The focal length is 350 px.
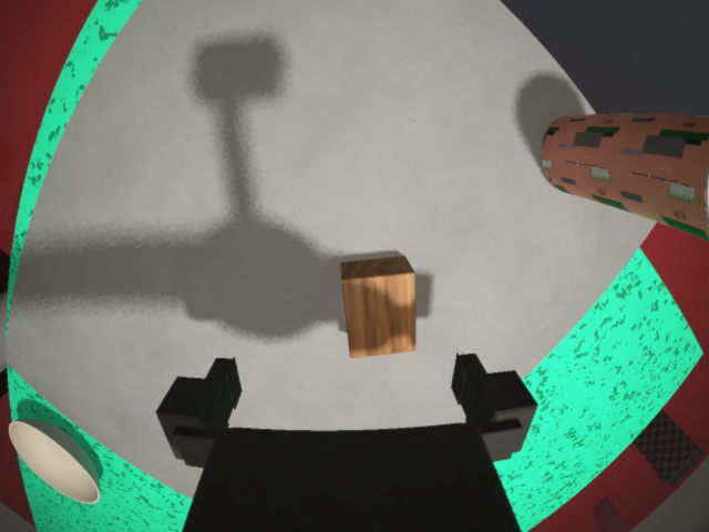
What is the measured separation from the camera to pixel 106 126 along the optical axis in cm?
17.9

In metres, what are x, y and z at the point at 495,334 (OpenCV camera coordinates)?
(0.104, 0.050, 0.242)

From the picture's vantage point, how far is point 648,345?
10.38 inches

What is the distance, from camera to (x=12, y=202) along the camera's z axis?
35.31 inches

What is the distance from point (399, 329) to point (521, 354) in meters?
0.121

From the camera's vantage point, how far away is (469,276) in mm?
225

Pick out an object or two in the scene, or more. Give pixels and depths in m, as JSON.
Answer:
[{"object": "block", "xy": [379, 306], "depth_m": 0.195}, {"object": "bowl", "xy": [55, 459], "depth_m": 0.276}, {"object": "can", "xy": [635, 164], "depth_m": 0.116}]

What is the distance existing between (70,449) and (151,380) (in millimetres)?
151

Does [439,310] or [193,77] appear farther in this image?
[439,310]

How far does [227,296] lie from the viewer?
0.728ft

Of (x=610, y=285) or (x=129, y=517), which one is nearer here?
(x=610, y=285)

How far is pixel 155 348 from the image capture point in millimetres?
233

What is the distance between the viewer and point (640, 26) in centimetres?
31.4

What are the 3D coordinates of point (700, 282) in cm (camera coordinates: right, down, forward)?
(176.3, 8.2, 117.3)

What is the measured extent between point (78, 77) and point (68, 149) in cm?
5.2

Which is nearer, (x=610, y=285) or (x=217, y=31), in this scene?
(x=217, y=31)

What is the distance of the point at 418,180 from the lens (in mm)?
203

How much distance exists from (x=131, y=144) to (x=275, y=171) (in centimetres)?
10.0
